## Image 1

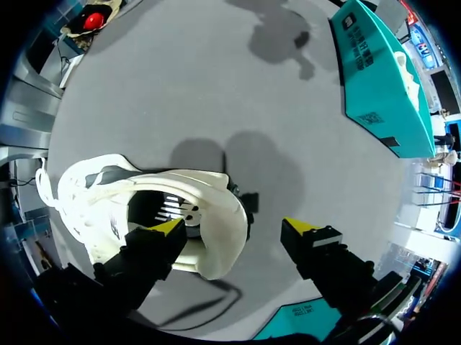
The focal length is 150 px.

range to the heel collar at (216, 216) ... 9.7 centimeters
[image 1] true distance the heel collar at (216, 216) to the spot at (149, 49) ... 28.5 centimeters
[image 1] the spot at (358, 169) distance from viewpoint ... 21.6 centimeters
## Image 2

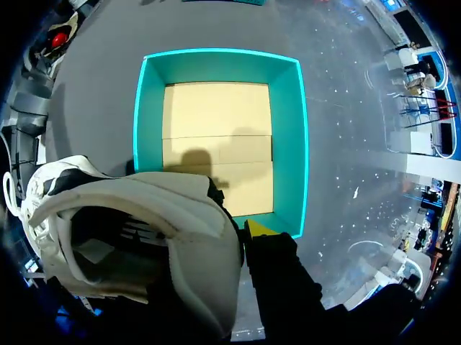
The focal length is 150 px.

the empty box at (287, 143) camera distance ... 30.8 centimeters
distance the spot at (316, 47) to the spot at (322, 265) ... 92.5 centimeters
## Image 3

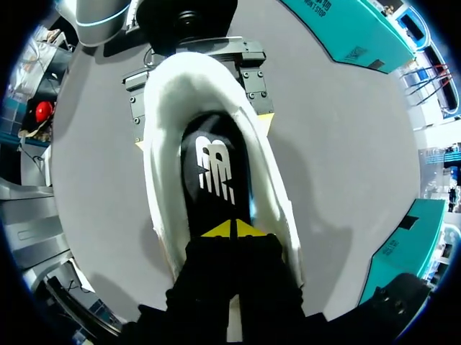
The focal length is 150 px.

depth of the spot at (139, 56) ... 16.8 centimeters
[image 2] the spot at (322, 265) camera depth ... 50.3 centimeters
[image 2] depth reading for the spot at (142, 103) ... 21.3 centimeters
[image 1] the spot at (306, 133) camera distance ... 20.5 centimeters
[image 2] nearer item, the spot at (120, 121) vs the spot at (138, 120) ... the spot at (138, 120)
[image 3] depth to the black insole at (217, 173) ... 12.5 centimeters
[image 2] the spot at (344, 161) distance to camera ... 44.5 centimeters
